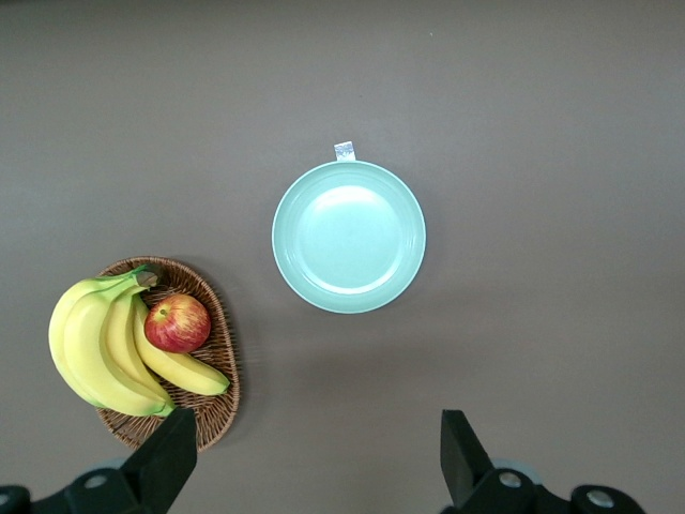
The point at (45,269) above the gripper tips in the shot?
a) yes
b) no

a

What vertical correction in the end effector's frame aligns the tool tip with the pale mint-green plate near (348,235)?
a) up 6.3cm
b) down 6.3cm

a

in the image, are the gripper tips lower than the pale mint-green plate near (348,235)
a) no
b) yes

b

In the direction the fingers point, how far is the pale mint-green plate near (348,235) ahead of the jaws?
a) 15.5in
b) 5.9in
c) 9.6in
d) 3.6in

a

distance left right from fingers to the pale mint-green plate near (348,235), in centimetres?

Right 1.3cm.

